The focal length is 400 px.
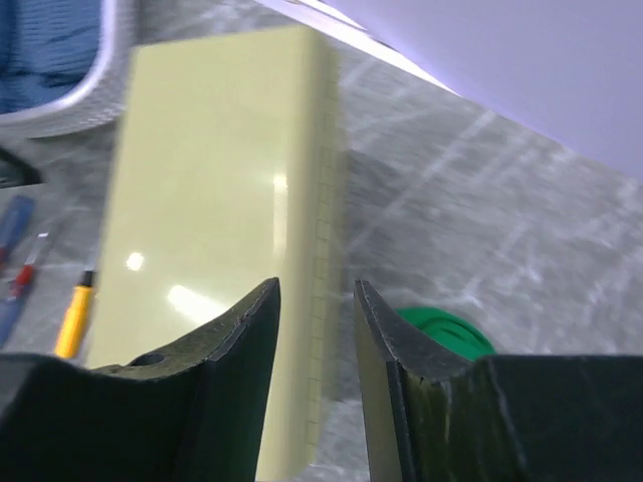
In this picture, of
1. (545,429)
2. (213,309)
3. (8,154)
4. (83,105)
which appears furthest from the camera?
(83,105)

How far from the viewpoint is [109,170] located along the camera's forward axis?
0.48m

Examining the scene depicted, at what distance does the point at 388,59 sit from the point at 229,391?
46.5 centimetres

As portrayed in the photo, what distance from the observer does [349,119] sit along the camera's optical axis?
45.8 cm

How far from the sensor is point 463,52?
1.486ft

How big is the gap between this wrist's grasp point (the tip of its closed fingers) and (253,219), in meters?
0.11

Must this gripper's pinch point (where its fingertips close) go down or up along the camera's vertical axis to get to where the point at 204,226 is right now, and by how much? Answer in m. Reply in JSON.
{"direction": "up", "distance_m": 0.027}

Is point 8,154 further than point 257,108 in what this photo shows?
Yes

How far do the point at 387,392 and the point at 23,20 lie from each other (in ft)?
2.11

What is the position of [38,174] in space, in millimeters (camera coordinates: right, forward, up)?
(-281, 377, 63)

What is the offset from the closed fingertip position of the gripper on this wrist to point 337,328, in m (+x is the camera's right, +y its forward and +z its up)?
(0.013, 0.267, -0.076)

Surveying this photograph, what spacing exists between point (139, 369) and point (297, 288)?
164mm

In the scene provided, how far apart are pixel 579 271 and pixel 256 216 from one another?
13.36 inches

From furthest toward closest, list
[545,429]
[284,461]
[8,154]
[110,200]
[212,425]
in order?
1. [8,154]
2. [110,200]
3. [284,461]
4. [212,425]
5. [545,429]

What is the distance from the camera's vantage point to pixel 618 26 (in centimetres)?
44.1

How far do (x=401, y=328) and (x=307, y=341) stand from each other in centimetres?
14.4

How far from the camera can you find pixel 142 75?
0.28m

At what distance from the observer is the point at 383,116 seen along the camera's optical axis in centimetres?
45.3

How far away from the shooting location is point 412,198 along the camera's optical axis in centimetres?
43.2

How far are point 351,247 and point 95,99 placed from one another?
325 mm

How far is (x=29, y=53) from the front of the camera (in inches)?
18.84

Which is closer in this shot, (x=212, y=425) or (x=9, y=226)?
(x=212, y=425)

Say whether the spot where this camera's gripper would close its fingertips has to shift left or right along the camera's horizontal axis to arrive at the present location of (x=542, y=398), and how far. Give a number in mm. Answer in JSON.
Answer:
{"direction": "right", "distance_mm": 22}

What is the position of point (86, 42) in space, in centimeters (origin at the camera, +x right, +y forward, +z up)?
(-28.7, 46.2, 23.3)

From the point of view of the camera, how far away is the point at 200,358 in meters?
0.07

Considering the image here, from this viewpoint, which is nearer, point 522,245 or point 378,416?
point 378,416

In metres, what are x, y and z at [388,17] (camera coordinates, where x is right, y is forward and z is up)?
(0.071, 0.471, 0.267)
